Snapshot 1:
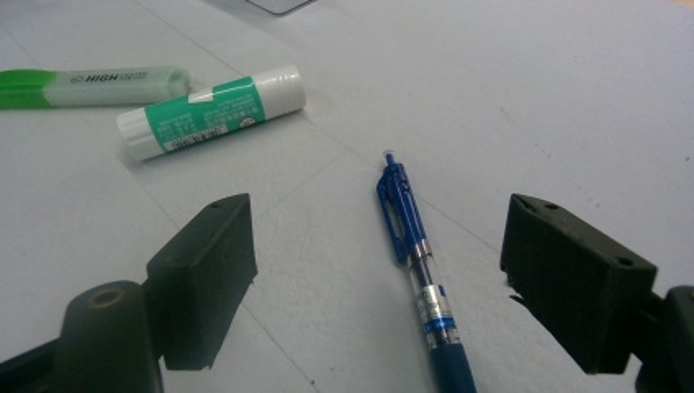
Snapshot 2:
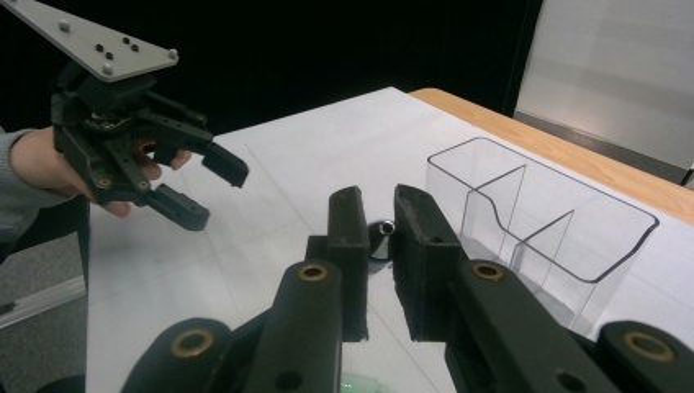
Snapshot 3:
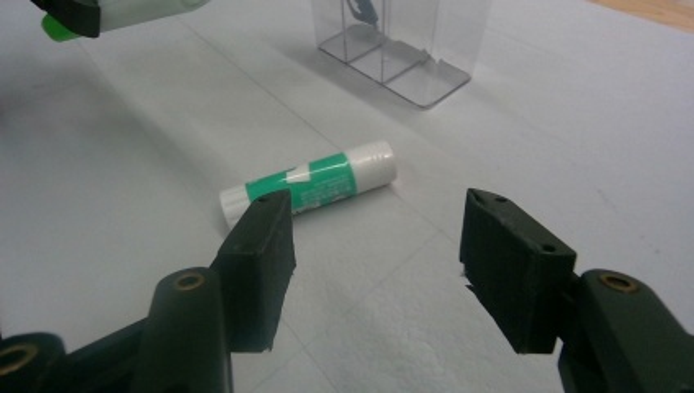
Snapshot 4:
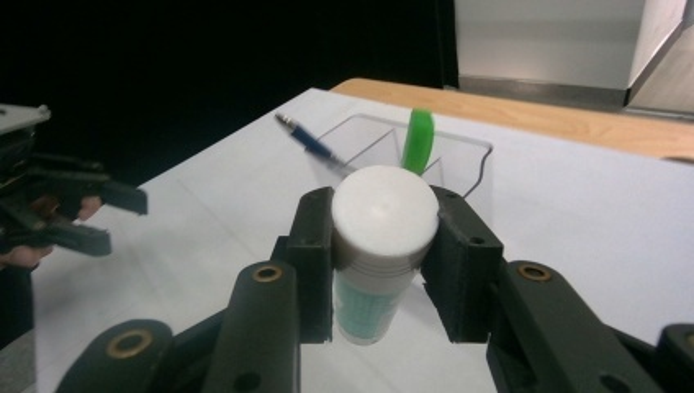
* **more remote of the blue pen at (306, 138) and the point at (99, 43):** the point at (99, 43)
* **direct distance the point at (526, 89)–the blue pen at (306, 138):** 1735 mm
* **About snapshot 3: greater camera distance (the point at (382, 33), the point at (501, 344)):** the point at (382, 33)
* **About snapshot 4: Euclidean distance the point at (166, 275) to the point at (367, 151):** 250 mm
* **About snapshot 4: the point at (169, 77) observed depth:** 1021 mm
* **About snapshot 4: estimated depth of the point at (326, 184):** 283 mm
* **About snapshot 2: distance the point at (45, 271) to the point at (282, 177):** 1379 mm
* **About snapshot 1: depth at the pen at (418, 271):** 145 mm
